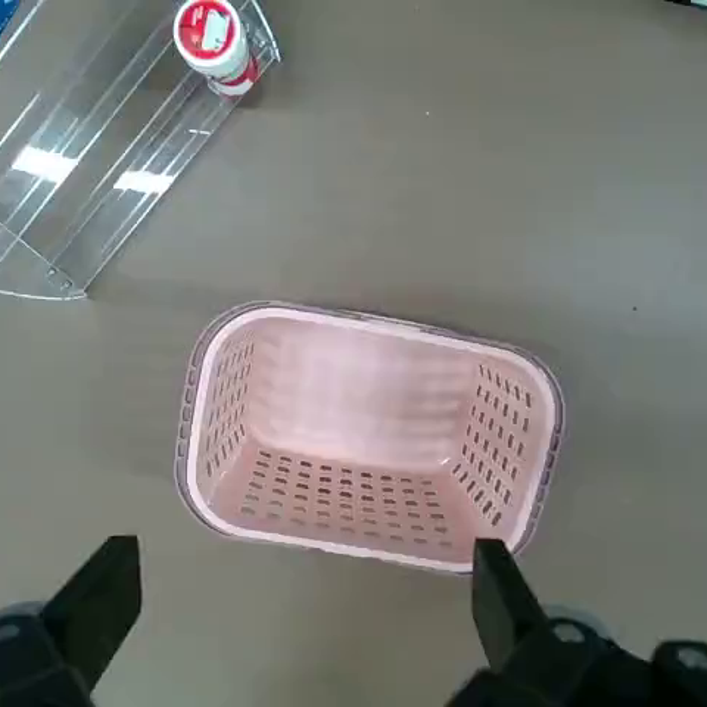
Query: is the pink basket thinner than 0.12 m across
(A) Yes
(B) No
Result: (B) No
Query: how long the pink basket in real life
(A) 0.100 m
(B) 0.298 m
(C) 0.173 m
(D) 0.513 m
Result: (B) 0.298 m
Query: From this vantage point, how far off is the pink basket?
(A) 2.074 m
(B) 1.392 m
(C) 0.627 m
(D) 0.934 m
Result: (C) 0.627 m
